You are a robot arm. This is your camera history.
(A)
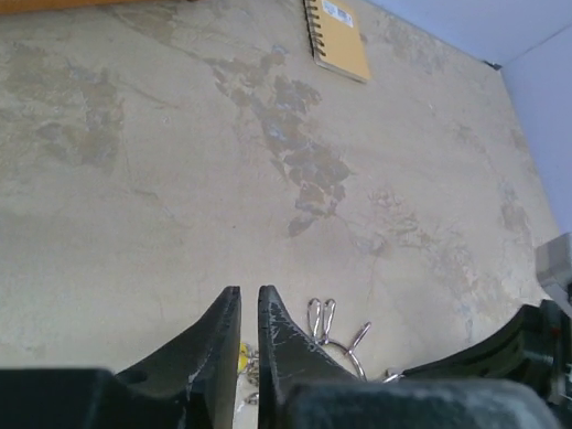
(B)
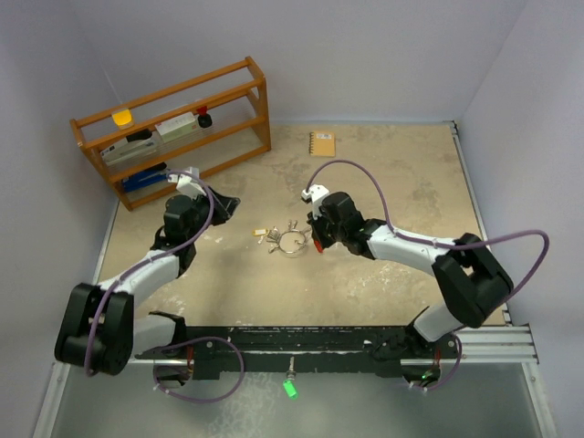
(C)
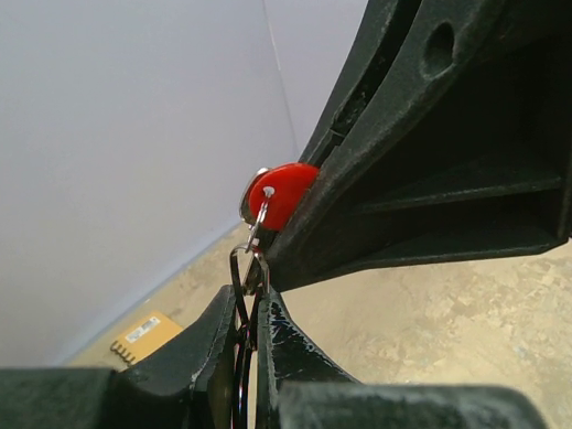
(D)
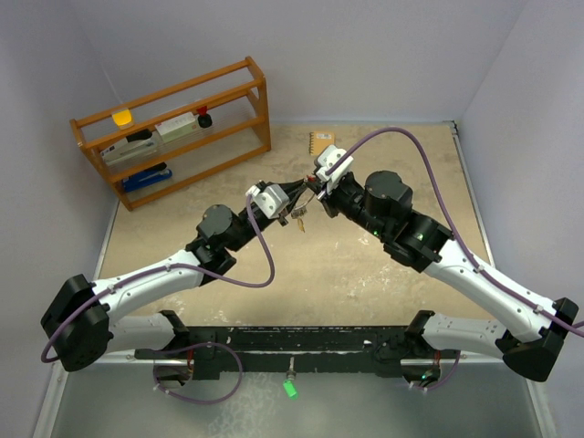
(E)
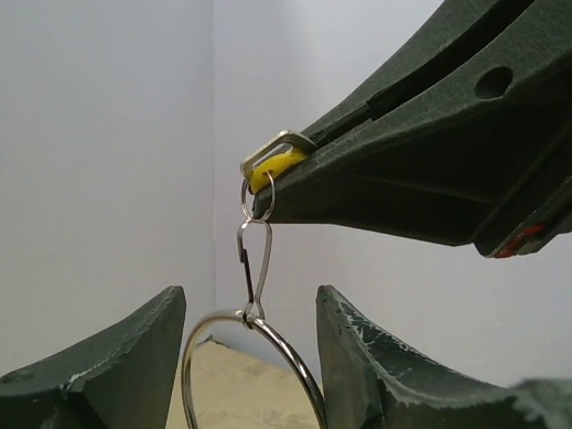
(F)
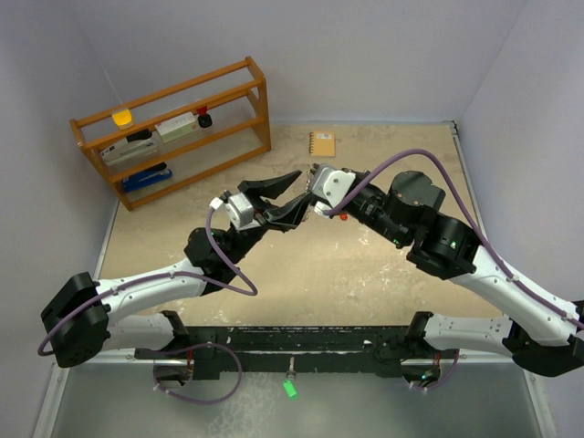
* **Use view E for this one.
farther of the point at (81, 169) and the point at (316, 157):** The point at (81, 169)
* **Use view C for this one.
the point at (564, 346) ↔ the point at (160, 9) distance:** 69 cm
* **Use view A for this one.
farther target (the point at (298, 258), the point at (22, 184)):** The point at (298, 258)
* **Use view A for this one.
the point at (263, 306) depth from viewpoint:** 12 cm
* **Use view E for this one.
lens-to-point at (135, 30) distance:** 73 cm
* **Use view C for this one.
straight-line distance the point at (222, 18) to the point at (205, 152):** 23 cm
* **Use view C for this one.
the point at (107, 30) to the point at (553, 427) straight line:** 70 cm
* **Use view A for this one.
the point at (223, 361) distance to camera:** 10 cm
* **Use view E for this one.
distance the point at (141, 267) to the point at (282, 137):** 73 cm
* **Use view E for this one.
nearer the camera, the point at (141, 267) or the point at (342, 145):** The point at (342, 145)
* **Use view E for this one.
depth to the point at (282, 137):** 13 cm
